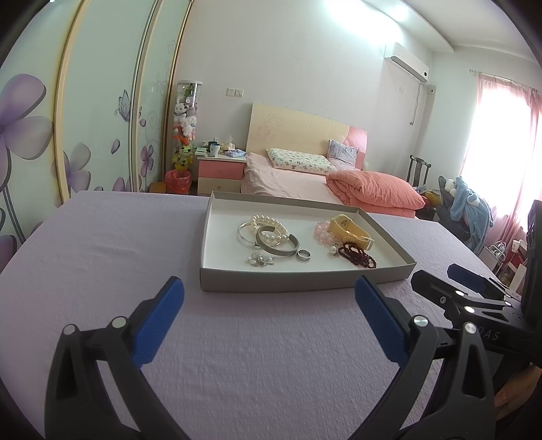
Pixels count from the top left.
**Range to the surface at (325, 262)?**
301 millimeters

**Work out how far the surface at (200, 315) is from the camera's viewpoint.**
186 millimeters

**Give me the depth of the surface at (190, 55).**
1509 millimeters

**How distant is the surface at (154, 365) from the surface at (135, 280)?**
109 millimeters

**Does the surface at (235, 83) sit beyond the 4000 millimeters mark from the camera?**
no

